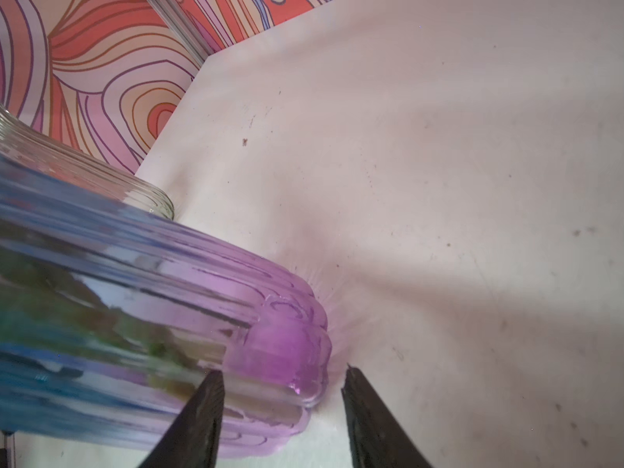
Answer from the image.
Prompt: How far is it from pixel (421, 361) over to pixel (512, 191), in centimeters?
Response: 10.5 cm

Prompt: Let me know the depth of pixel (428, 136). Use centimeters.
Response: 20.7 cm

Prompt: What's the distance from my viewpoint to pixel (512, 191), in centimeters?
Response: 16.4 cm

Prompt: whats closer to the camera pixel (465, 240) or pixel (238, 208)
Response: pixel (465, 240)

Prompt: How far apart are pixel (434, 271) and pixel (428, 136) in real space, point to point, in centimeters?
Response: 10.0 cm

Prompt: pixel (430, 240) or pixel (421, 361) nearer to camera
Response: pixel (421, 361)

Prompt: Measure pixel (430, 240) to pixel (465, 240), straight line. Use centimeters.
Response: 1.8 cm

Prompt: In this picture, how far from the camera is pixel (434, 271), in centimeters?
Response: 16.4 cm

